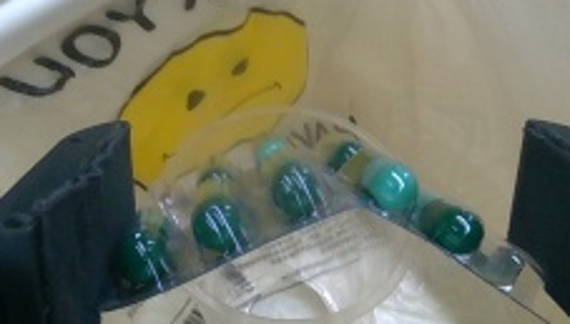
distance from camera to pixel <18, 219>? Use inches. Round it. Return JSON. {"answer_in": 3}
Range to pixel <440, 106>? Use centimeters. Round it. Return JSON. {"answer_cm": 21}
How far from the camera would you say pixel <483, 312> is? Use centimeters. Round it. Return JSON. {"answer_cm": 23}
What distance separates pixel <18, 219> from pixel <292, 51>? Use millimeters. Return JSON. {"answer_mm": 146}
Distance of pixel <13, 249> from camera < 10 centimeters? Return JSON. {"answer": true}
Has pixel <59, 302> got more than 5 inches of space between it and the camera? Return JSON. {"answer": false}
